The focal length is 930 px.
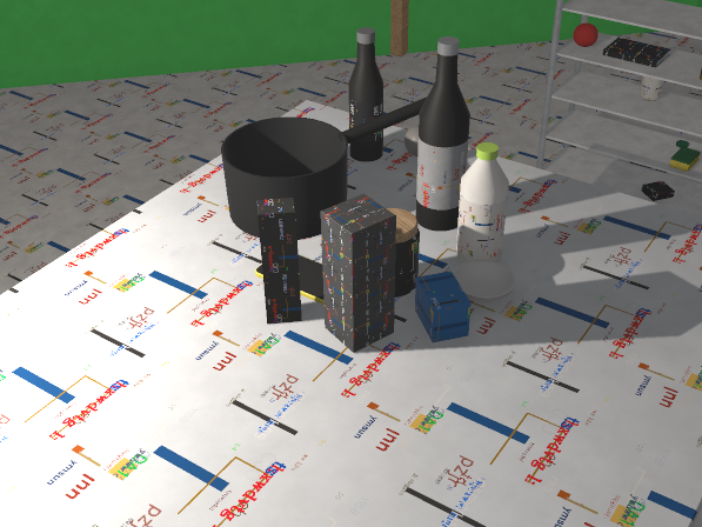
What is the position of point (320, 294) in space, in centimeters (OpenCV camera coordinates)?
(-4.4, 4.5, 132.4)

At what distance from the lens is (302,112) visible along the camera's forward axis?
180.6cm

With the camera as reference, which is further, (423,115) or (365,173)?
(365,173)

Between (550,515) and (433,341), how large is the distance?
309 mm

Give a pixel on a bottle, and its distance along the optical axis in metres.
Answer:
(482, 207), 1.326 metres

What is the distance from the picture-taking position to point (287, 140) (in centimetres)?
156.2

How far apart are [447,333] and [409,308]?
0.084m

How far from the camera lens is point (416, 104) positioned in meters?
1.519

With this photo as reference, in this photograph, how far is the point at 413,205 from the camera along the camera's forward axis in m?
1.528

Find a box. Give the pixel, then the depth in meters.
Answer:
[442, 306], 1.218 meters

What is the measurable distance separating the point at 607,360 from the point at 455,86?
0.447 meters

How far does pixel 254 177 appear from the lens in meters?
1.388

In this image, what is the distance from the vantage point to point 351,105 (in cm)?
159.9

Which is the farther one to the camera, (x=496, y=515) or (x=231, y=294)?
(x=231, y=294)

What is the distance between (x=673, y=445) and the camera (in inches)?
43.07

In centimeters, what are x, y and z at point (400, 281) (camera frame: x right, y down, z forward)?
(7.0, 2.6, 130.7)

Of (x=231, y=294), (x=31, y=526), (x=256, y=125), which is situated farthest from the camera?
(x=256, y=125)

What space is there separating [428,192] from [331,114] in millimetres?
437

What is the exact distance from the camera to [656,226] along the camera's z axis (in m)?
1.468
